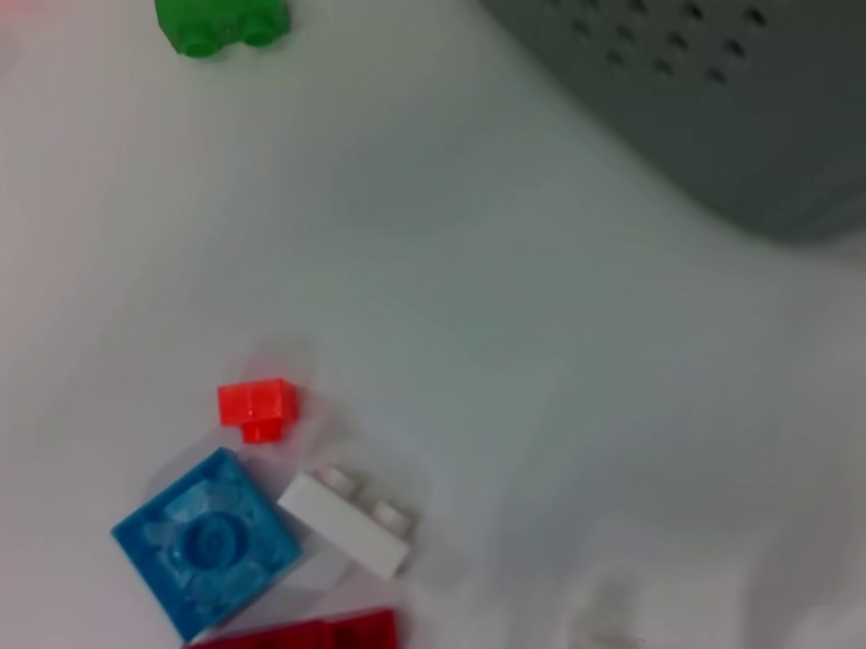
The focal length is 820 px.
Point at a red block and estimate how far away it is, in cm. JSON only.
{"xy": [263, 406], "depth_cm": 19.5}
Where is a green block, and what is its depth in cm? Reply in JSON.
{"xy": [199, 27], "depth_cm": 21.2}
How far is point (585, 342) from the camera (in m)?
0.209
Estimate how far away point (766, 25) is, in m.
0.138
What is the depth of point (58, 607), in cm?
19.9
